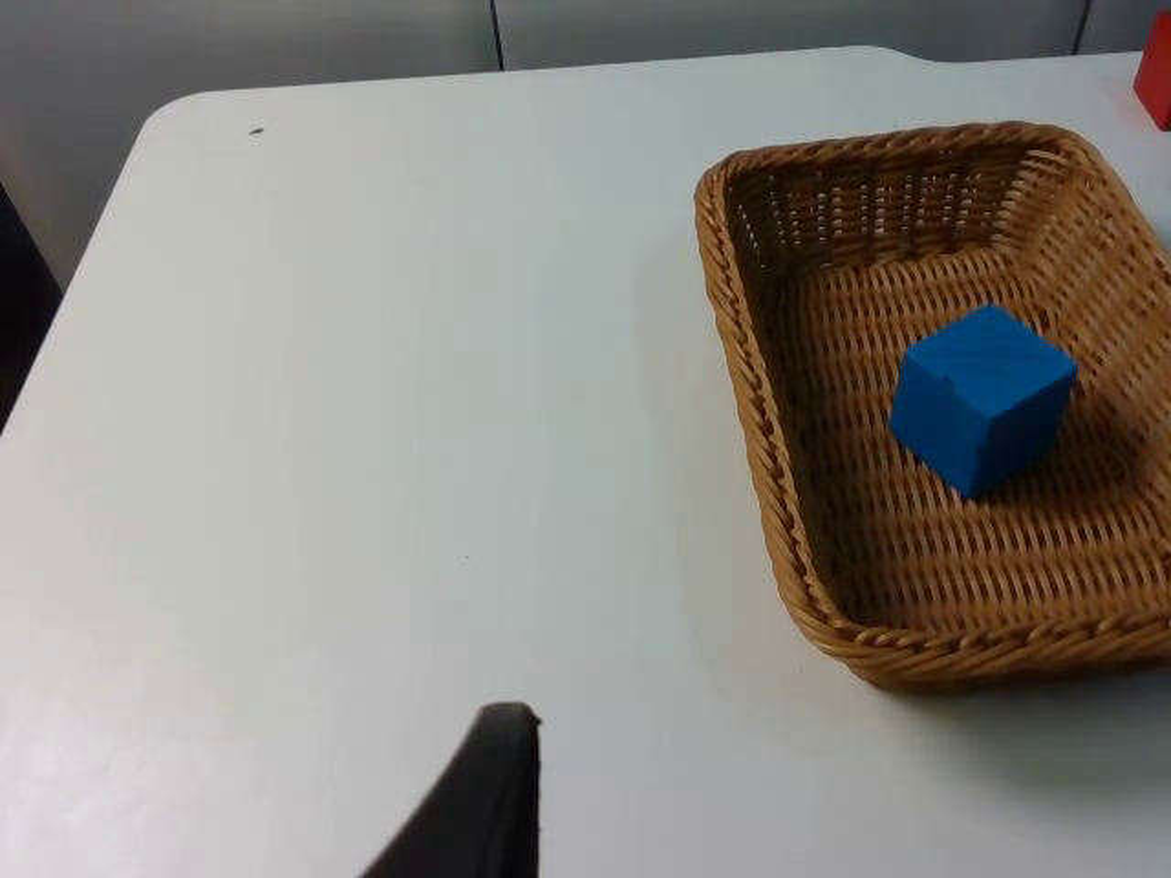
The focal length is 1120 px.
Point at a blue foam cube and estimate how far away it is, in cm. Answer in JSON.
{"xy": [981, 394], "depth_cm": 45.2}
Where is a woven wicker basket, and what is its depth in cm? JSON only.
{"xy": [844, 247], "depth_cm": 59.1}
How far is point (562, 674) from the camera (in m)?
0.454
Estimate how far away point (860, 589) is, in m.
0.459
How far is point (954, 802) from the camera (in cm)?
40.8
